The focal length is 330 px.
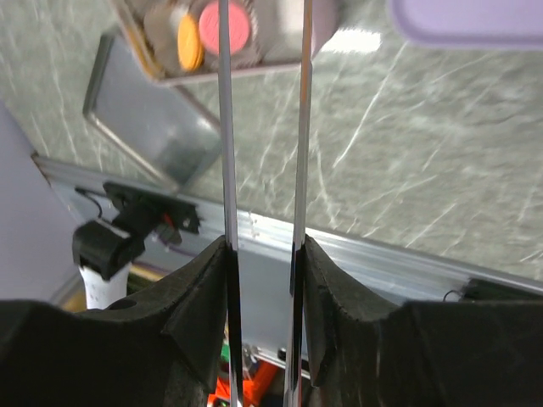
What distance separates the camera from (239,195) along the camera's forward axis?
482 millimetres

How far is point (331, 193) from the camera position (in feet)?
1.341

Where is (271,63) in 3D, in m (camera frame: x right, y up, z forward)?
(-0.005, 0.119, 0.286)

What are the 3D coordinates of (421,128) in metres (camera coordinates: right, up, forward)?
(0.133, 0.068, 0.309)

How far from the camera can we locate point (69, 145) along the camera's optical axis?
1.925 feet

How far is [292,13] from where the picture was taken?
28.1 cm

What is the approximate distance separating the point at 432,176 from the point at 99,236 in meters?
0.458

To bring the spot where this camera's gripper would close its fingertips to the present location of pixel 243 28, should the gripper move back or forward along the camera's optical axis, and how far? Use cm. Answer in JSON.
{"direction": "forward", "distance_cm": 13.4}

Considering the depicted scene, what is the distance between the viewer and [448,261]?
1.322ft

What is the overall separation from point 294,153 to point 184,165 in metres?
0.185

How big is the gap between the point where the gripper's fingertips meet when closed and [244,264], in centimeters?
46.7

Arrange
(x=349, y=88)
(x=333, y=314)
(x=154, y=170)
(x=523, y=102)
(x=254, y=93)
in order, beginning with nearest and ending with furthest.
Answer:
(x=333, y=314) < (x=523, y=102) < (x=349, y=88) < (x=254, y=93) < (x=154, y=170)

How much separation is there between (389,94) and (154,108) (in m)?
0.295

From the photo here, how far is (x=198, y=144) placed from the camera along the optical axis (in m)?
0.445

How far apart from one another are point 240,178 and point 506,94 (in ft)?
1.011

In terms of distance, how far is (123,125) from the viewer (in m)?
0.485

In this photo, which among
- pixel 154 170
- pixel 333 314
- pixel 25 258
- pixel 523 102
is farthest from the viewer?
pixel 25 258

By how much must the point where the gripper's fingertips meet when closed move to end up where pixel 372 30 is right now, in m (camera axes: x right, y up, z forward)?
(0.083, 0.159, 0.122)

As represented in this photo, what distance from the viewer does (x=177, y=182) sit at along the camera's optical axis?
526mm

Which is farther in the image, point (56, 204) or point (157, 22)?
point (56, 204)

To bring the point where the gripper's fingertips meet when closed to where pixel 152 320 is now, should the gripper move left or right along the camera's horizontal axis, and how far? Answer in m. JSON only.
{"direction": "left", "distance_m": 0.017}

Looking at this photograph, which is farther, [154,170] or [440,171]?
[154,170]

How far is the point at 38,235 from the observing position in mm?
719

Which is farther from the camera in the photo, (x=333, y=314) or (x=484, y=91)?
(x=484, y=91)

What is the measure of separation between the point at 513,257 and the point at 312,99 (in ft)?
0.912

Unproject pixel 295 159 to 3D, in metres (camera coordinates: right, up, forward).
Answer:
(0.021, 0.050, 0.396)

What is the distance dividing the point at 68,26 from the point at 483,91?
46.1 centimetres
